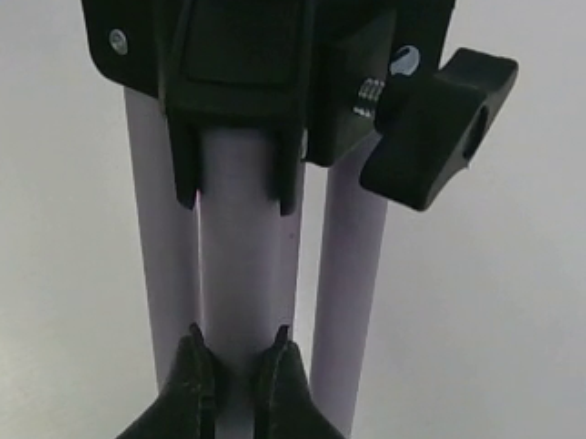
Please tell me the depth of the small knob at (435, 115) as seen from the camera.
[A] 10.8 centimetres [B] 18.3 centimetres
[A]
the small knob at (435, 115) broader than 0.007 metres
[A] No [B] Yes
[B]
